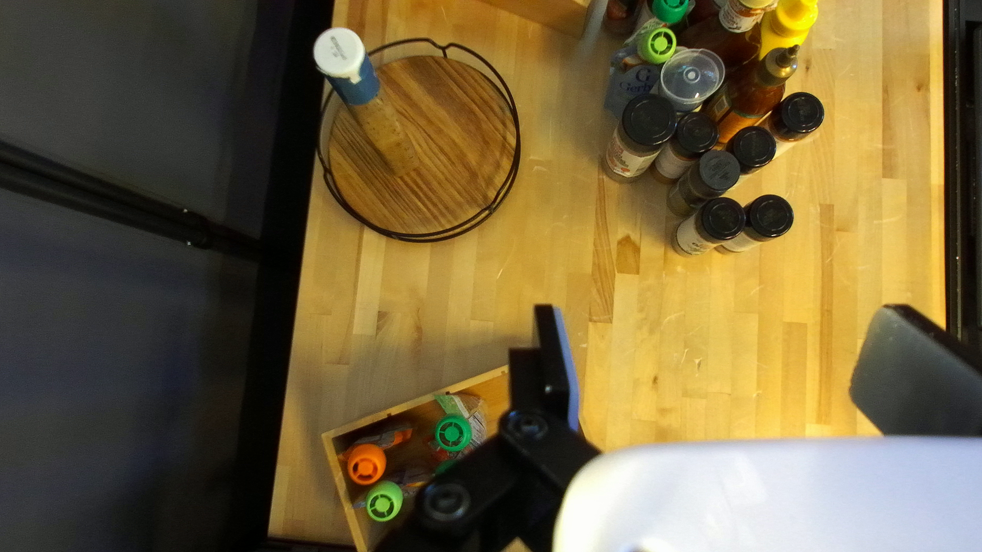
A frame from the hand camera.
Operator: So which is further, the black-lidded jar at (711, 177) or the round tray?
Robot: round tray
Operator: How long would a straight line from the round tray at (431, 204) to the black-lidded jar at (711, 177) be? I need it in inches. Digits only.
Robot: 12.2
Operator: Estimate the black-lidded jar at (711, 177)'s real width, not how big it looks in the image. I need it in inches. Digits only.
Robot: 1.6
